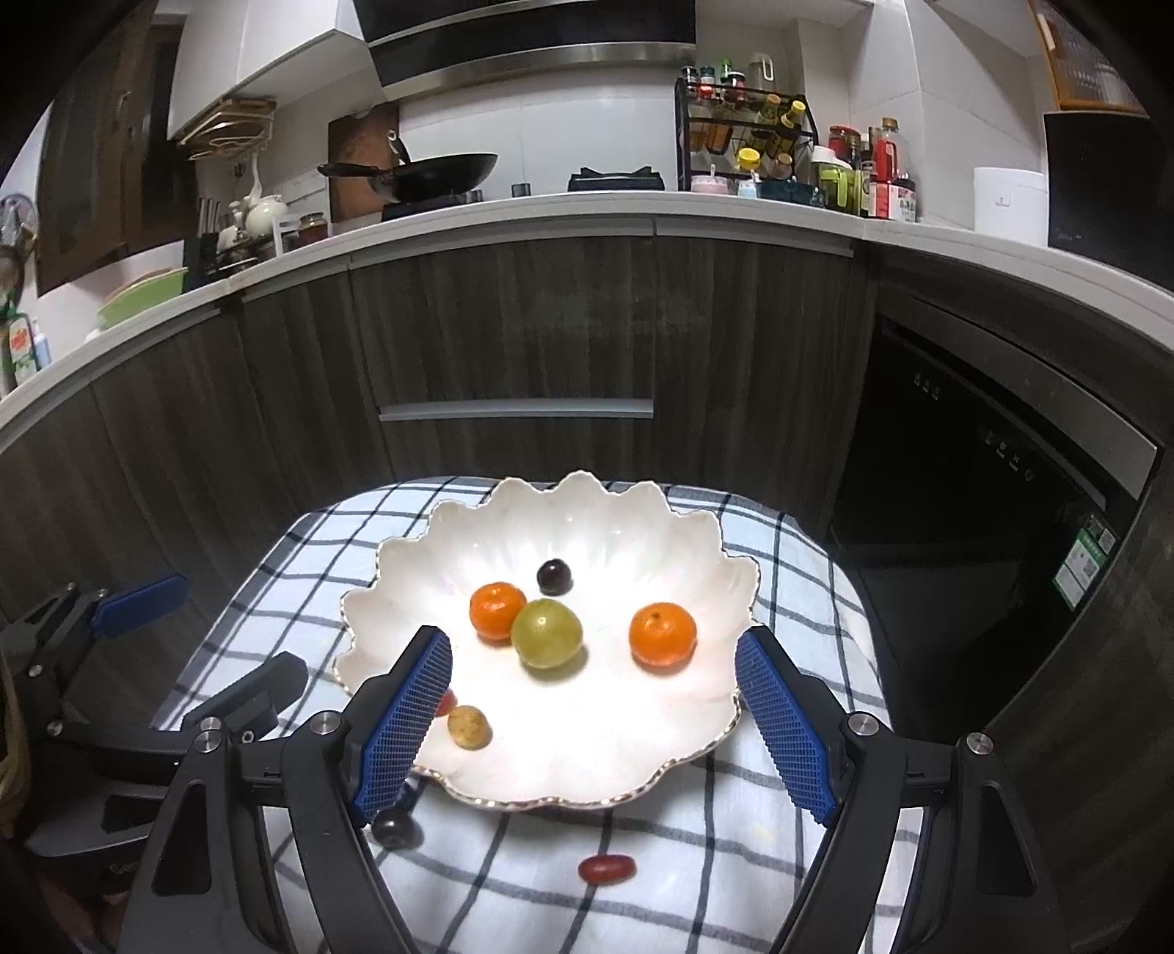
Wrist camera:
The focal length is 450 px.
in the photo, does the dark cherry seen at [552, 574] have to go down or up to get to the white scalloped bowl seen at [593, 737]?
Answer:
down
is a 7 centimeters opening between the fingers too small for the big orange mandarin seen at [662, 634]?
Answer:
no
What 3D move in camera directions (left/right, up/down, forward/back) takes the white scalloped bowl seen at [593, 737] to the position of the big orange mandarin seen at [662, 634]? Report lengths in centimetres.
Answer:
right 4.4 centimeters, up 6.0 centimeters, forward 2.7 centimeters
